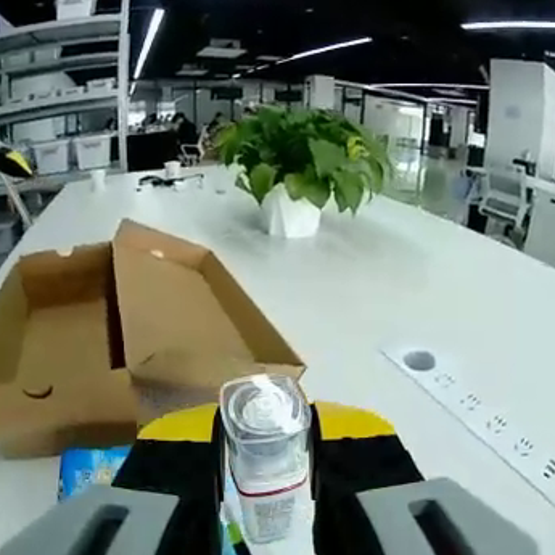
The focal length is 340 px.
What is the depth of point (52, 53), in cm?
263.0
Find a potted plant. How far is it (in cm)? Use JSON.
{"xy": [303, 158], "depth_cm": 62.4}
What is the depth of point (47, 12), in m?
2.343
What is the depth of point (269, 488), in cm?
10.1
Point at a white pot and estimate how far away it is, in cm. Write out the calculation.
Position in the image: (288, 216)
Edges: (262, 201), (314, 233)
Apparent size = √((314 - 262)² + (233 - 201)²) = 61 px
True size ≈ 13.6 cm
Distance = focal length × true size / apparent size = 340 × 13.6 / 61 = 75.8 cm
